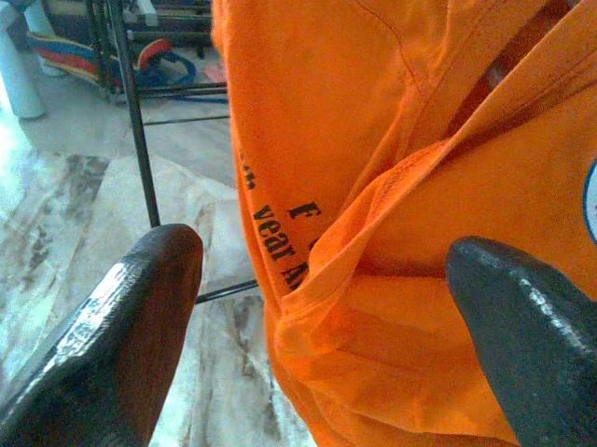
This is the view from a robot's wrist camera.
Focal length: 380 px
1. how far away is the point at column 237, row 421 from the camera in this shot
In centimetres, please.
Close to 70.8 cm.
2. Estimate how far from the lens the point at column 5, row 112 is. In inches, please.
Approximately 42.7 in.
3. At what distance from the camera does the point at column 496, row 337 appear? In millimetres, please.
80 mm.
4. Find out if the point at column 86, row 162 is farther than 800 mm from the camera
Yes.
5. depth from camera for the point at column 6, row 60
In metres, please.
0.989 m or so.
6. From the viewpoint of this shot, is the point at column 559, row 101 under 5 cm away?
No.
